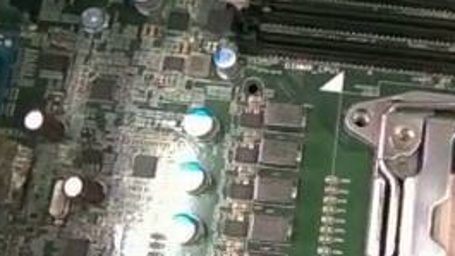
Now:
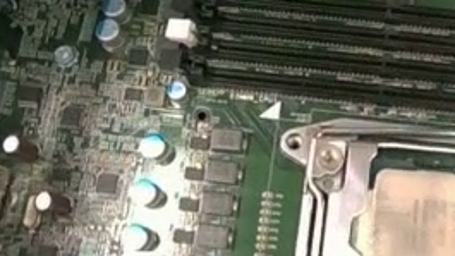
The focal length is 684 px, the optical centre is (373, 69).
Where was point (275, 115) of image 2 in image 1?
[338, 88]
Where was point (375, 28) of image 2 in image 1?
out of view
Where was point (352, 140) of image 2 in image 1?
[430, 116]
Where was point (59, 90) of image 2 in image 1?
[87, 58]
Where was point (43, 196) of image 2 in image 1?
[73, 181]
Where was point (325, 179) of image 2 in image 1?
[399, 161]
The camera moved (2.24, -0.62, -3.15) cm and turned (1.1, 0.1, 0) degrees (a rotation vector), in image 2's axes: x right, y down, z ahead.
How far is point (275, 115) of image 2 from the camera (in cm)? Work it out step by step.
Match in image 1: (338, 88)
Lens distortion: small
With the camera's turn undone = (338, 88) rotated by (-1.1, -0.1, 0) degrees = (337, 101)
Shift in x = 337 − 275 = 62 px
Pixels from centre = 337 − 373 = -36 px
Depth = (focal length × move right − pixels from centre × move ahead) / shift = (684 × 2.24 − (-36) × (-3.15)) / 62 = (1532.16 − 113.4) / 62 = 1418.76 / 62 = 22.9 cm
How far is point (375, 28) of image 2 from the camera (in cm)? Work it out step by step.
Match in image 1: out of view, so can't triangulate
Depth ≈ 24.0 cm
